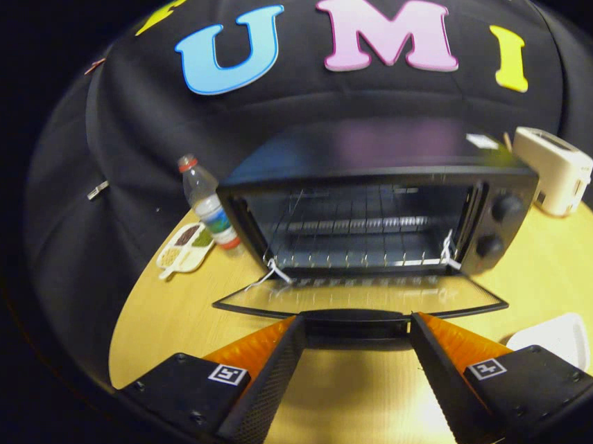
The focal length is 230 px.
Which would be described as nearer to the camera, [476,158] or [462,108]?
[476,158]

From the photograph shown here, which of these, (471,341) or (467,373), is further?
(471,341)

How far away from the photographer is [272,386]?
0.077 meters

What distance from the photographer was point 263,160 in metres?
0.251

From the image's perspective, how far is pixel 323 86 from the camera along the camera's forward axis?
467mm

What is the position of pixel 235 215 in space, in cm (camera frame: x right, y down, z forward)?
(-6.8, -0.9, 24.6)

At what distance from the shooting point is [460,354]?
2.66 inches

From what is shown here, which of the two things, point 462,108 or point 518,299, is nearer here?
point 518,299

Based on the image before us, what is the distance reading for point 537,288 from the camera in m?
0.176

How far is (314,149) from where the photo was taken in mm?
245

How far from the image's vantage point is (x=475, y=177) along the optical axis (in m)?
0.148

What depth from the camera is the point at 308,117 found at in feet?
1.737

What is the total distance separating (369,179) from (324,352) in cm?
23.0

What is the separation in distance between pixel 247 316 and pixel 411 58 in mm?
710

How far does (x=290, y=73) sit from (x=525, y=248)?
67.0 centimetres

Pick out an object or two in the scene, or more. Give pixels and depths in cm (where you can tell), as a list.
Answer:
- toaster oven (379, 210)
- clear plastic bottle (205, 202)
- wooden table (573, 271)
- dark handle (356, 316)
- white toaster (555, 167)
- small divided tray (184, 246): 46.9 cm

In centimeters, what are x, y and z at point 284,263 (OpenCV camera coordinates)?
(-1.9, 6.7, 32.1)
